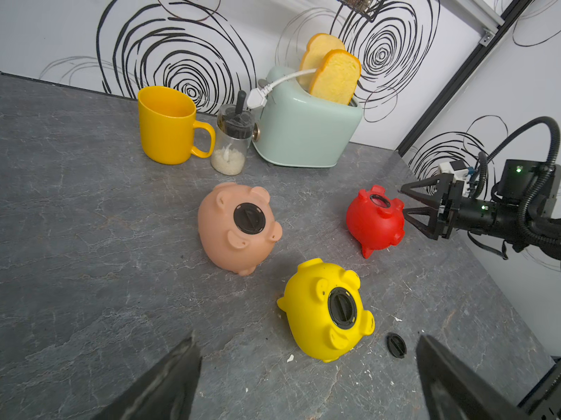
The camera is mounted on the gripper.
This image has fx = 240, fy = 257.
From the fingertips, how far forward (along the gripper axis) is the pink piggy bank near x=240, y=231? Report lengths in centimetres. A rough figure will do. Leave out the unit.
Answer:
19
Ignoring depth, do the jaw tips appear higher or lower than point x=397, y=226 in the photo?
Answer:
lower
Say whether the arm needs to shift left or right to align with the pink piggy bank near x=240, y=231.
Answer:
left
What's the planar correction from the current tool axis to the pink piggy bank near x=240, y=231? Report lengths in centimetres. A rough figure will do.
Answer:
left: 8; down: 7
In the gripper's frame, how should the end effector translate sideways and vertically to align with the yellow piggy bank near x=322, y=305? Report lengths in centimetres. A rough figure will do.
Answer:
right: 2; down: 13
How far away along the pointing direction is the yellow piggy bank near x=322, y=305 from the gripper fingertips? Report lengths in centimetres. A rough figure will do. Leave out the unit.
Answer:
14
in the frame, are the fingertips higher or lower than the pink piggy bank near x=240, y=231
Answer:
lower
